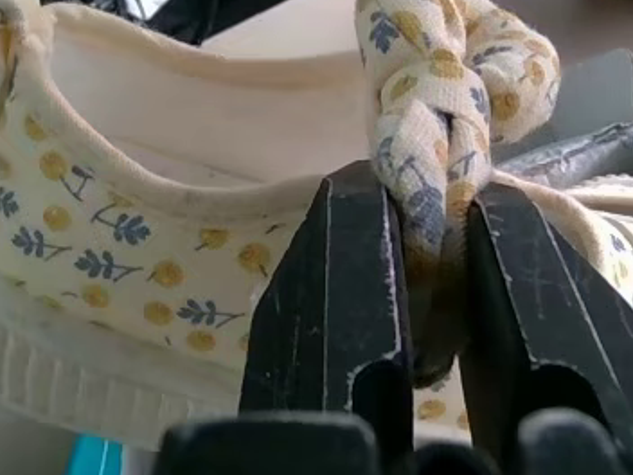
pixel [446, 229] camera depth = 8.1 cm
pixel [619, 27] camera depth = 42.9 cm
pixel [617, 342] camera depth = 6.4 cm
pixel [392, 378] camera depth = 6.3 cm
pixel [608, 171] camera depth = 26.8 cm
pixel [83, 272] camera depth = 15.1 cm
